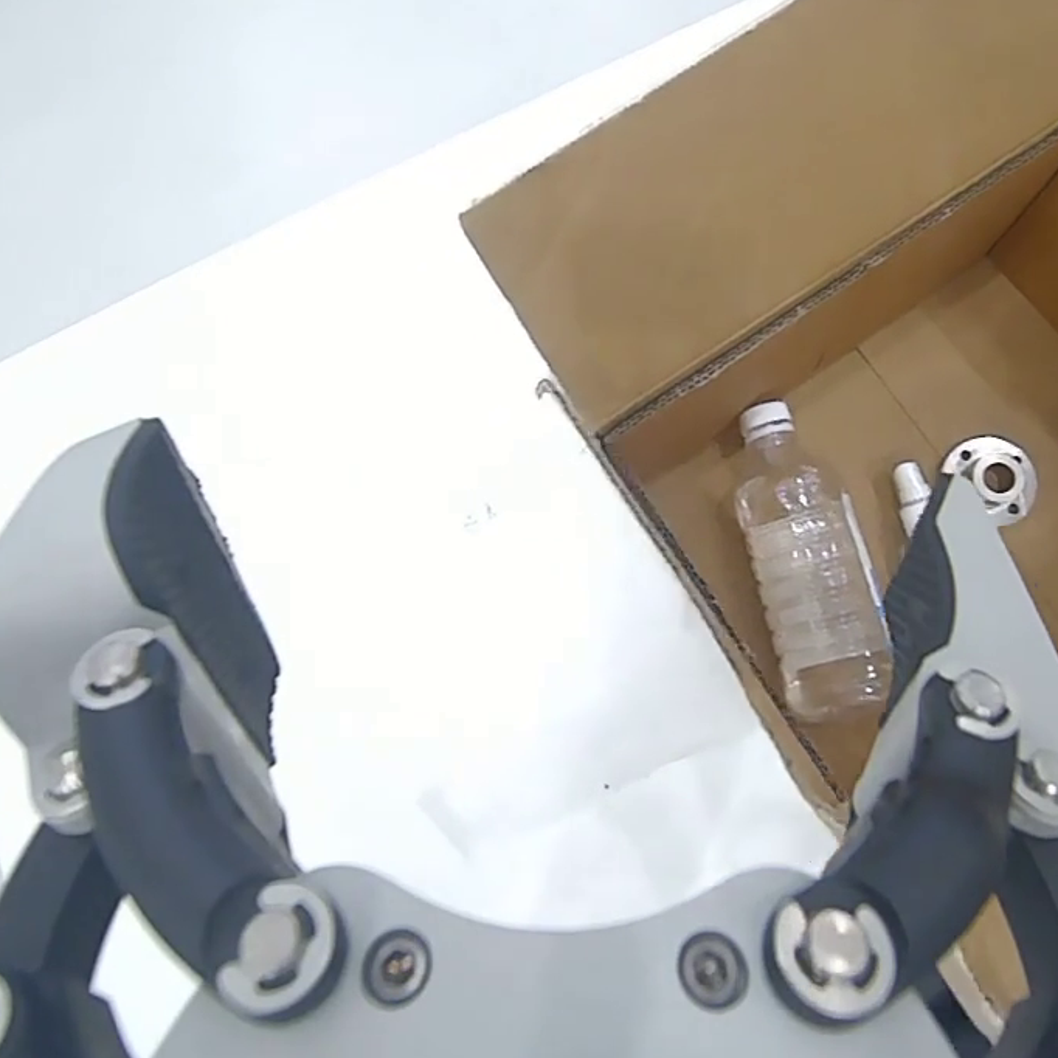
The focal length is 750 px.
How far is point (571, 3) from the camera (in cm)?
132.2
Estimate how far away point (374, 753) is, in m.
0.48
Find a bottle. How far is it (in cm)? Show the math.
Position in the image: (813, 587)
Endpoints: (755, 577), (863, 548)
Apparent span = √((863 − 755)² + (577 − 548)²) = 112 px
True span ≈ 6.2 cm
Depth = focal length × true span / apparent span = 750 × 6.2 / 112 = 41.5 cm
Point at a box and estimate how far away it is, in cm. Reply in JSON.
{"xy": [773, 239], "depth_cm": 31.0}
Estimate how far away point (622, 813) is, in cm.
45.1
